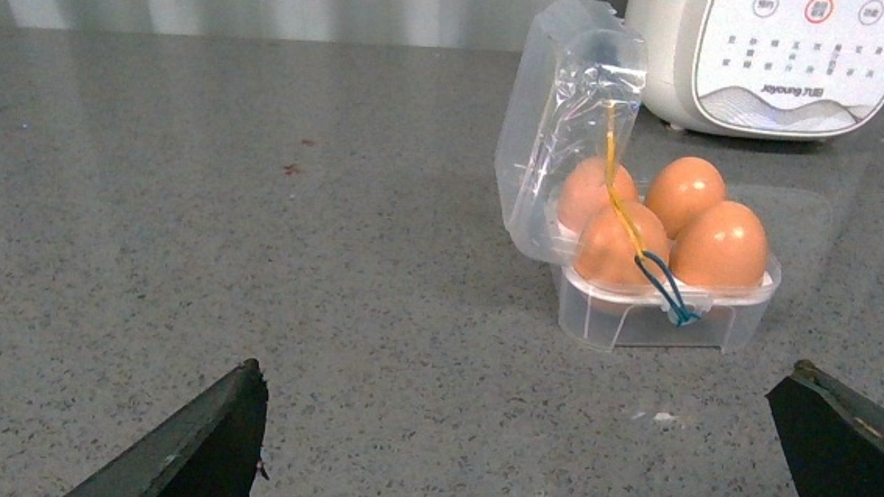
The Euclidean distance from the gripper fingertips to the egg seen at 722,246 is 19 cm.
In the pointing direction, the distance still to close between the jaws and the white kitchen appliance is 38 cm.
The side-to-side move that centers the gripper on the white kitchen appliance is 21 cm right.
